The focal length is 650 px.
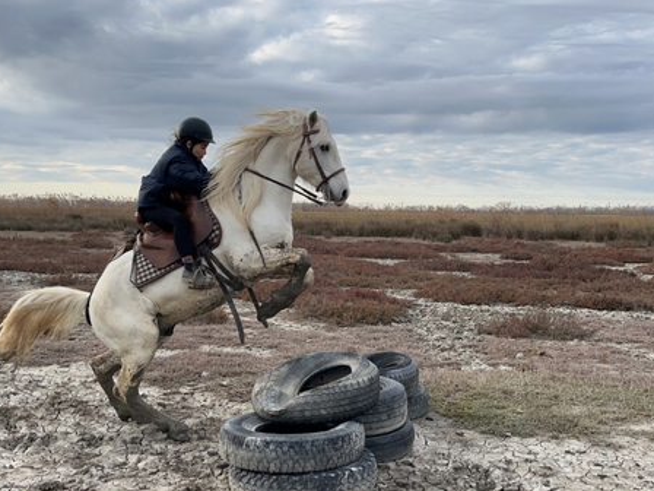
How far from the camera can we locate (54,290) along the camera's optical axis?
6.78 meters

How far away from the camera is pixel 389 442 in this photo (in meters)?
5.67

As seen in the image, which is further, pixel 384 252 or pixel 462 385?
pixel 384 252

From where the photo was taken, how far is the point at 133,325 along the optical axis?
611cm

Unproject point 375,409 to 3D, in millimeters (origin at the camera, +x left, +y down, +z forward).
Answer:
(-434, 1447, 5687)

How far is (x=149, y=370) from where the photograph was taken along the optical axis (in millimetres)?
9074

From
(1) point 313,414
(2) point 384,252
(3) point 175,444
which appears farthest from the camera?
(2) point 384,252

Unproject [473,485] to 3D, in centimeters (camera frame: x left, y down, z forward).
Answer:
(-121, 197, 525)

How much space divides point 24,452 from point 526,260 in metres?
22.3

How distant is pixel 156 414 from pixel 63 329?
1.30 m

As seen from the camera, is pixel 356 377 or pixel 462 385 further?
pixel 462 385

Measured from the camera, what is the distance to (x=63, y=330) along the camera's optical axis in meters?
6.77

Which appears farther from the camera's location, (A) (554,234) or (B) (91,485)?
(A) (554,234)

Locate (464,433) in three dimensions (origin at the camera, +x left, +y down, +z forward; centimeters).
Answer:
(-140, 189, 647)

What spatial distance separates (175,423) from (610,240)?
36163mm

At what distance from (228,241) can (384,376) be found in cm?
217

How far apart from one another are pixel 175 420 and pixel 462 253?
24.0 metres

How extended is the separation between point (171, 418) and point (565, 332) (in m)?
7.68

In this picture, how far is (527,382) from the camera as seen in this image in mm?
8028

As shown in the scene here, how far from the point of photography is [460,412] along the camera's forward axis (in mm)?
6988

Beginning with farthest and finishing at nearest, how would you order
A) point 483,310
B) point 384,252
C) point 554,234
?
point 554,234
point 384,252
point 483,310

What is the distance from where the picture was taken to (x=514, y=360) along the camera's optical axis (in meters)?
9.72

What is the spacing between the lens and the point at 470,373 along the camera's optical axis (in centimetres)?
868
